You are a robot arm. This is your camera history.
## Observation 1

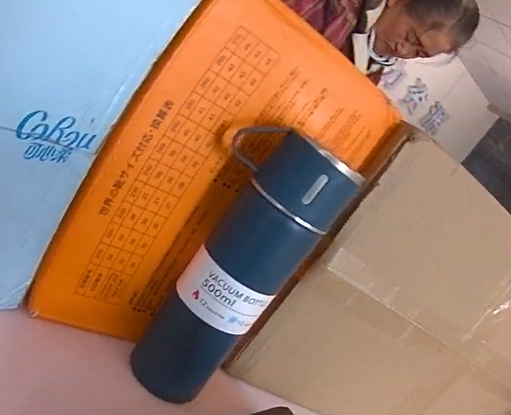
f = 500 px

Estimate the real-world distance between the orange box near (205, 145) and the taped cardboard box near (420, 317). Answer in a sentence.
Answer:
Between the orange box near (205, 145) and the taped cardboard box near (420, 317), the distance is 10.5 inches.
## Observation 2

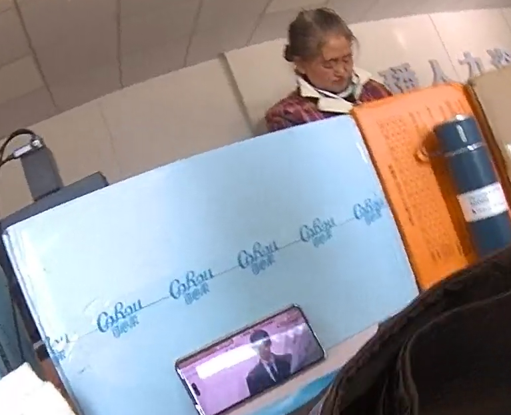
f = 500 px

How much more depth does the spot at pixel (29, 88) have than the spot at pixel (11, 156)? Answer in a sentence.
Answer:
Taking the spot at pixel (11, 156) as the reference, the spot at pixel (29, 88) is farther away by 115.8 inches.
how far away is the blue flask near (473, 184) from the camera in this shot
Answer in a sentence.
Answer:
Measured from the camera, the blue flask near (473, 184) is 25.5 inches away.
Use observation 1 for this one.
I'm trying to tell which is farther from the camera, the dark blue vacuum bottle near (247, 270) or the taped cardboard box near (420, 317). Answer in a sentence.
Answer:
As for the dark blue vacuum bottle near (247, 270) and the taped cardboard box near (420, 317), the farther away is the taped cardboard box.
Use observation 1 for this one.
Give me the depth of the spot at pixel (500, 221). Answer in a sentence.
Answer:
Judging by eye, the spot at pixel (500, 221) is 17.4 inches from the camera.
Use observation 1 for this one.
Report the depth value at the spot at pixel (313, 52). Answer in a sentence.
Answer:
The z-distance from the camera to the spot at pixel (313, 52) is 14.1 inches.
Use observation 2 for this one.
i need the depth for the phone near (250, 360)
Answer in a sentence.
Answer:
The phone near (250, 360) sits 21.1 inches from the camera.
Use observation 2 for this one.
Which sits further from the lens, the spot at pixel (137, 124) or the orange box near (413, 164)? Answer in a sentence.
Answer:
Between the orange box near (413, 164) and the spot at pixel (137, 124), the object deeper in the scene is the spot at pixel (137, 124).
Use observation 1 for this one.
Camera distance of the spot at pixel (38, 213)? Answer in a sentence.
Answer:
The distance between the lens and the spot at pixel (38, 213) is 12.4 inches.
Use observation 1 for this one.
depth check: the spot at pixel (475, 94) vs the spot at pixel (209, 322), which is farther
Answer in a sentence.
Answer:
Between the spot at pixel (475, 94) and the spot at pixel (209, 322), the greater distance from the camera belongs to the spot at pixel (475, 94).
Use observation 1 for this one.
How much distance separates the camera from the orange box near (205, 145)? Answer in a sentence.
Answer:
From where the picture was taken, the orange box near (205, 145) is about 14.2 inches away.
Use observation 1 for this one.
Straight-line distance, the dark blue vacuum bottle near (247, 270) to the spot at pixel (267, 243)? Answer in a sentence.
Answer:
Between the dark blue vacuum bottle near (247, 270) and the spot at pixel (267, 243), the distance is 0.9 inches.
